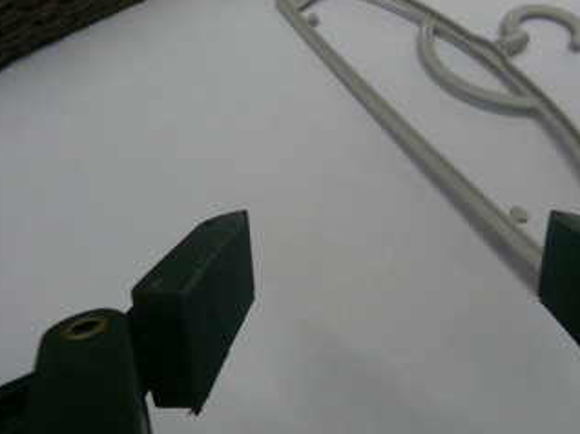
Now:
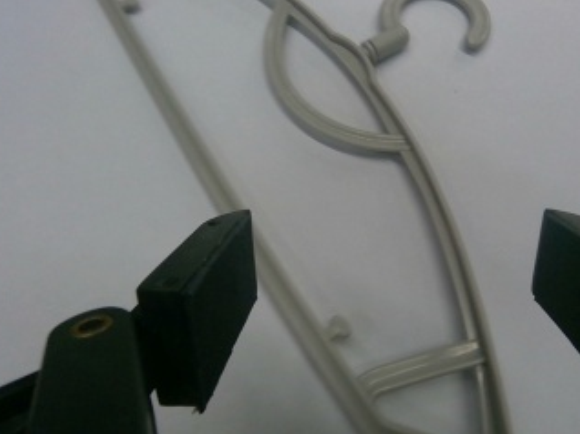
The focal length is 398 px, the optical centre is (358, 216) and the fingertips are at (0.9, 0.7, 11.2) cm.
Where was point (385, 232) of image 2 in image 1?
[536, 160]
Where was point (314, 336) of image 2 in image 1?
[500, 220]
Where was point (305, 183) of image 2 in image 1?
[466, 129]
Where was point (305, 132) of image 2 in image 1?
[458, 99]
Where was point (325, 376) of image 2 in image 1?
[514, 252]
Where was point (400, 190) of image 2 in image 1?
[540, 136]
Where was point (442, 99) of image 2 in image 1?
[561, 79]
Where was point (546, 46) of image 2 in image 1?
out of view
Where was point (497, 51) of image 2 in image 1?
out of view
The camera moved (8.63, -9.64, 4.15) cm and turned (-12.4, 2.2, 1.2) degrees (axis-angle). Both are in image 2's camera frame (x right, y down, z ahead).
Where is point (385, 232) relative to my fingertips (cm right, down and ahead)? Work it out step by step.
Match in image 1: (536, 160)
Lens distortion: small
Without the rotation = (536, 160) rotated by (12.4, -2.2, -1.2) degrees = (525, 66)
Disparity in y = 66 - 232 = -166 px
Pixels from centre = 66 - 216 = -150 px
Depth = (focal length * move down - pixels from centre * move ahead) / disparity = (398 * (-9.64) - (-150) * 4.15) / (-166) = (-3836.72 - (-622.5)) / (-166) = -3214.22 / (-166) = 19.4 cm
Right of the camera = (x - centre x) * depth / focal length = (385 - 358) * 19.4 / 398 = 1.3 cm
Down from the camera = (y - centre y) * depth / focal length = (232 - 216) * 19.4 / 398 = 0.8 cm
From the fingertips = (right, down, depth) - fingertips = (1.3, 0.8, 19.4) - (0.9, 0.7, 11.2) = (0.4, 0.1, 8.2) cm
If I closed now, would that point be between the fingertips? no
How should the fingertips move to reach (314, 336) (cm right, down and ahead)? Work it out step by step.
Match in image 1: (500, 220)
Lens distortion: small
Without the rotation = (500, 220) rotated by (12.4, -2.2, -1.2) degrees = (485, 130)
Disparity in y = 130 - 336 = -206 px
Pixels from centre = 130 - 216 = -86 px
Depth = (focal length * move down - pixels from centre * move ahead) / disparity = (398 * (-9.64) - (-86) * 4.15) / (-206) = (-3836.72 - (-356.9)) / (-206) = -3479.82 / (-206) = 16.9 cm
Right of the camera = (x - centre x) * depth / focal length = (314 - 358) * 16.9 / 398 = -1.9 cm
Down from the camera = (y - centre y) * depth / focal length = (336 - 216) * 16.9 / 398 = 5.1 cm
From the fingertips = (right, down, depth) - fingertips = (-1.9, 5.1, 16.9) - (0.9, 0.7, 11.2) = (-2.8, 4.4, 5.7) cm
If I closed now, would that point be between the fingertips? no
